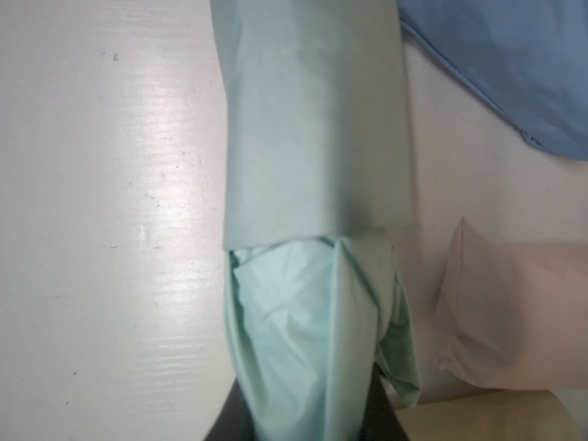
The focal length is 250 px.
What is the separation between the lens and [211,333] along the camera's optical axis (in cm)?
14.6

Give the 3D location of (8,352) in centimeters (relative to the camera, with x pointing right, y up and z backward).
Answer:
(-15.8, -6.8, -14.2)

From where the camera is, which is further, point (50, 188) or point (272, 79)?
point (50, 188)

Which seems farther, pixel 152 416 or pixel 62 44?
pixel 152 416

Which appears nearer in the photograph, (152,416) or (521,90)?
(521,90)

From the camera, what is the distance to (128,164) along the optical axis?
131mm

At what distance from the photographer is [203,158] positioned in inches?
5.23

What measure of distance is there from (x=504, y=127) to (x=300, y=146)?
0.146 meters

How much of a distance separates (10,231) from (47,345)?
0.201 ft

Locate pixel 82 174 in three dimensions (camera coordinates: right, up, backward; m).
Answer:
(-0.111, 0.023, -0.131)

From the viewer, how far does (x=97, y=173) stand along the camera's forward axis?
0.430ft

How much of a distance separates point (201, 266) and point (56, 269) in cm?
7.7

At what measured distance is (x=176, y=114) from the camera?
129 mm

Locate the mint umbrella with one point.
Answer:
[294, 325]

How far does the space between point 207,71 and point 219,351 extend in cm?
14.5

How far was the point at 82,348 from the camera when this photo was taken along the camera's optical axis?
0.143 meters

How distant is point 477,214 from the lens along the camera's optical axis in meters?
0.146

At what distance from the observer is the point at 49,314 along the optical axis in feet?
0.459
